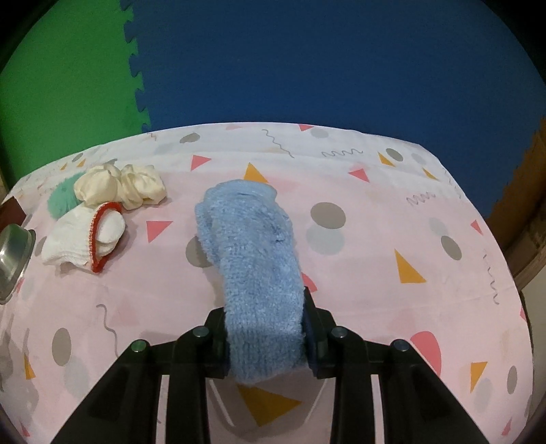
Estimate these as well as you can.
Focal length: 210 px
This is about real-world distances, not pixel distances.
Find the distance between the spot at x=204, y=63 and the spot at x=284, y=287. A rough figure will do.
Best guess: 340 millimeters.
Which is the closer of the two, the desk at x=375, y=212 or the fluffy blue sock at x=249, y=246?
It looks like the fluffy blue sock is nearer.
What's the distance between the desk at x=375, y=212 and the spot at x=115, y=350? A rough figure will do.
approx 240 millimeters
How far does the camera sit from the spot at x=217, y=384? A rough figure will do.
Looks like 90 millimeters.
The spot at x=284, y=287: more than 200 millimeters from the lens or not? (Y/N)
N
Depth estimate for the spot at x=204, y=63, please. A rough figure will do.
The depth is 232 millimeters.
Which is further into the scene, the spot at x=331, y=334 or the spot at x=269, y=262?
That's the spot at x=269, y=262.
